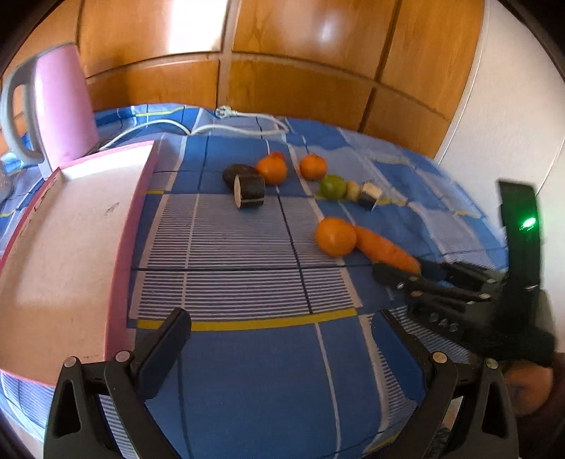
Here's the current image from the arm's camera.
Could you estimate how far the spot at (438, 291) is from the camera in centimetres? A rough figure will do. Digits only. Answer: 12
Pick the nearer of the spot at (426, 303) and the spot at (339, 360). Answer: spot at (426, 303)
Report the depth value at the spot at (117, 215). Use centimetres. A rough figure will do. Digits only. Answer: 18
hey which is further back, the spot at (356, 267) or the spot at (409, 272) Answer: spot at (356, 267)
